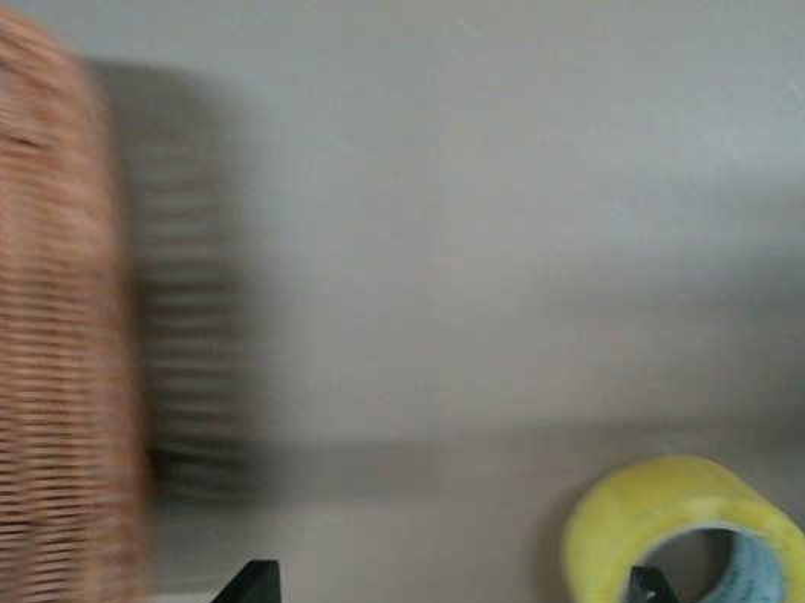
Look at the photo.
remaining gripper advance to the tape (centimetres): 14.5
